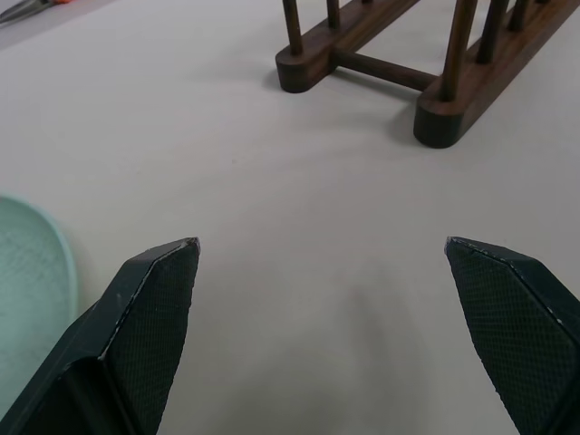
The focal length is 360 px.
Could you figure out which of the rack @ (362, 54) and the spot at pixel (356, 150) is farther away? rack @ (362, 54)
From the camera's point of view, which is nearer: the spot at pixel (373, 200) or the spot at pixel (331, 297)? spot at pixel (331, 297)
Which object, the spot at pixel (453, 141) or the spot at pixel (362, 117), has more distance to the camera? spot at pixel (362, 117)
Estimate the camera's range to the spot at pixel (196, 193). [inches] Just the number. 7.3
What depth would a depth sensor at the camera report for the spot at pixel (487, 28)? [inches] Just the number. 7.0
